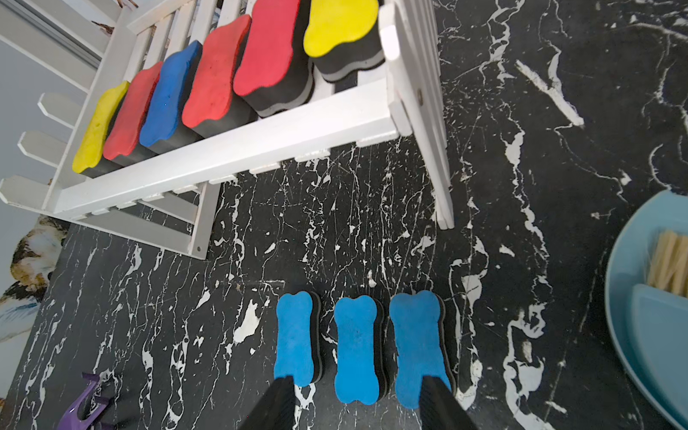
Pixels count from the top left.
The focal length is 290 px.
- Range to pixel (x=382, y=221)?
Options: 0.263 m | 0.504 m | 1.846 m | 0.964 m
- 0.263 m
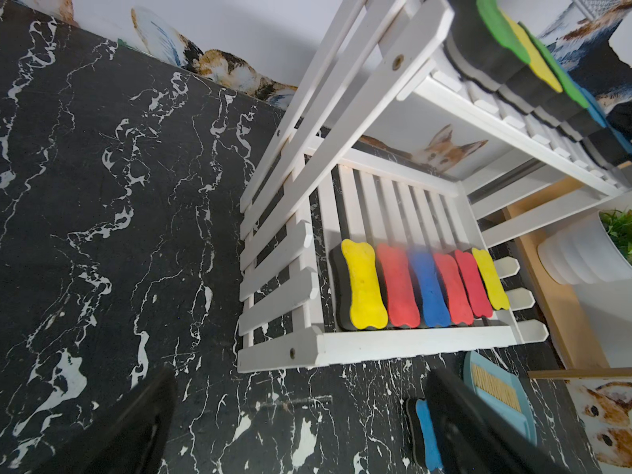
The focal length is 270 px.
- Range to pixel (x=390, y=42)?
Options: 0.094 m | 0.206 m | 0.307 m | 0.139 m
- 0.139 m
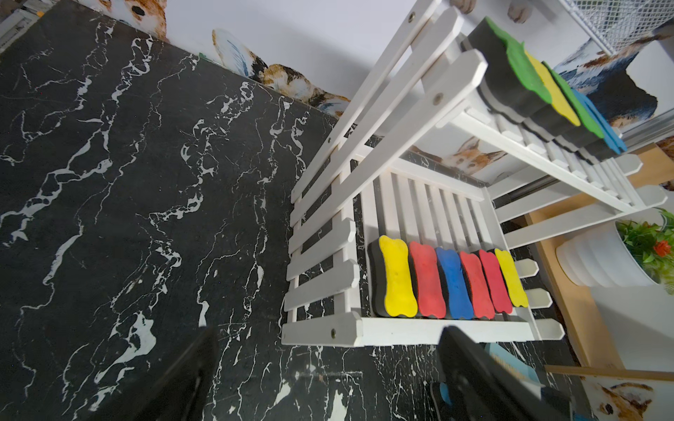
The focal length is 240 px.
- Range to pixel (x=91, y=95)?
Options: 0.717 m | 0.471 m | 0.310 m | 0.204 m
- 0.310 m
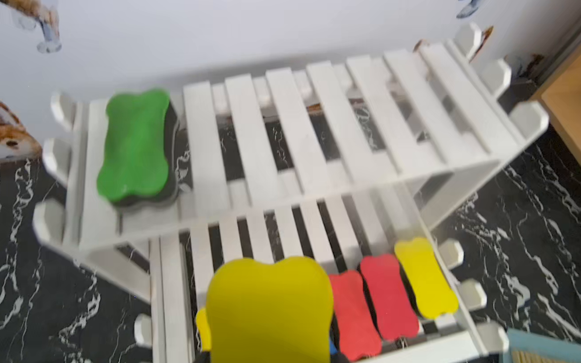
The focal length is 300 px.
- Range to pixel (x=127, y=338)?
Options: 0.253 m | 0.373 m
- 0.373 m
